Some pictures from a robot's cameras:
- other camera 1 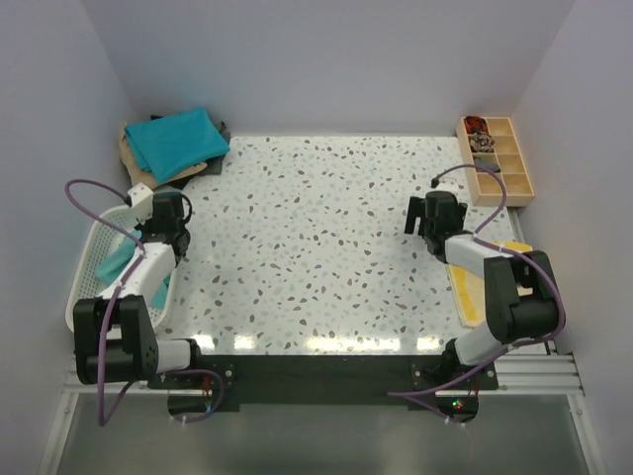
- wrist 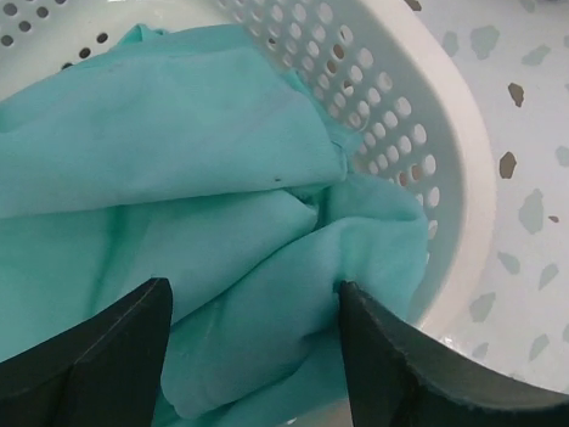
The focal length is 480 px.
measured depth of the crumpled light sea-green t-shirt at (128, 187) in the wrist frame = 17.6 centimetres
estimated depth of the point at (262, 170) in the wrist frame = 17.0 centimetres
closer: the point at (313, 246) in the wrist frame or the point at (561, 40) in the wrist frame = the point at (313, 246) in the wrist frame
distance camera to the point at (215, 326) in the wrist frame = 16.2 centimetres
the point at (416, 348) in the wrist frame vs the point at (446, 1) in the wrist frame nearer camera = the point at (416, 348) in the wrist frame
